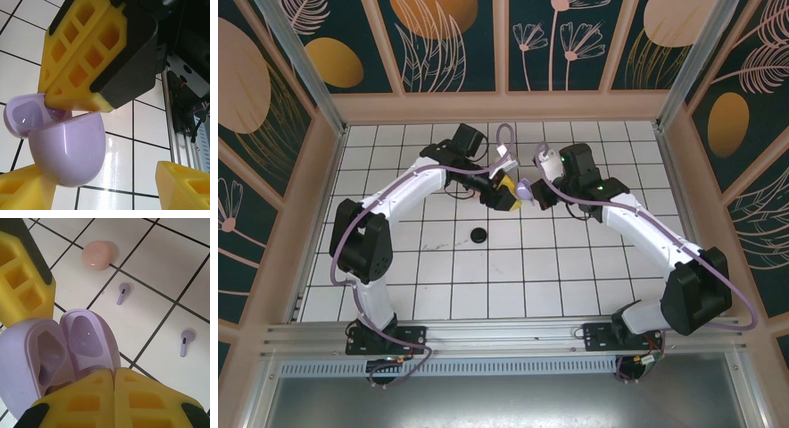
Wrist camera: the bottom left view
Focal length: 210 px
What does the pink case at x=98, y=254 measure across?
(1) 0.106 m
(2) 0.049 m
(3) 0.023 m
2
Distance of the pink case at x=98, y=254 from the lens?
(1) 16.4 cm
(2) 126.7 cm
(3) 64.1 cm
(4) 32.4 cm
4
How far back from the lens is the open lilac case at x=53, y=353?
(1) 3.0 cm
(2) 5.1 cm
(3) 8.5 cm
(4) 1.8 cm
3
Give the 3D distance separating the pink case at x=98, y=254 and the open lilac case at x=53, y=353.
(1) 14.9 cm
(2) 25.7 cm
2
